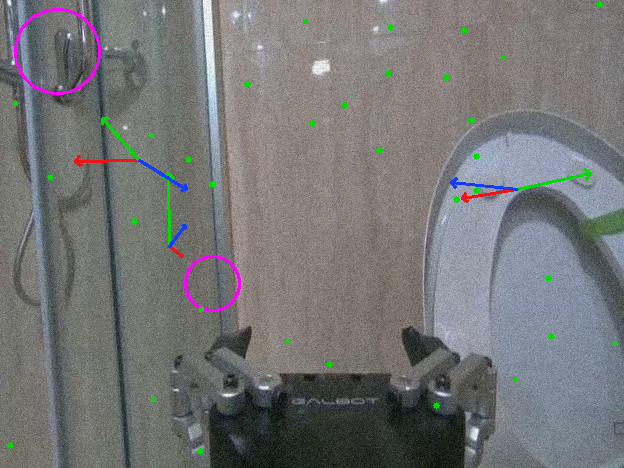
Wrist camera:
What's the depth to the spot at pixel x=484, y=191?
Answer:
19.3 inches
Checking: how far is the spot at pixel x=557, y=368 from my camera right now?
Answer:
19.1 inches
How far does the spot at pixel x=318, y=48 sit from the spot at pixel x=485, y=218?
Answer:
19.3 inches
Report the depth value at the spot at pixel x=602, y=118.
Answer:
26.3 inches
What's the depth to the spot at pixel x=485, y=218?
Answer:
19.1 inches
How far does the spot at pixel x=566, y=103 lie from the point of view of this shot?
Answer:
26.8 inches
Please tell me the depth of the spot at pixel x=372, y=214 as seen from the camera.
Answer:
28.5 inches
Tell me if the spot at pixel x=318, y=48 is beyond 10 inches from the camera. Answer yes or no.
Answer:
yes
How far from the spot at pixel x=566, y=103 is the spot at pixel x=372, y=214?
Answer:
18.0 inches
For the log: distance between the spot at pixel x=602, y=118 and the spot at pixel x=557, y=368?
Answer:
18.1 inches
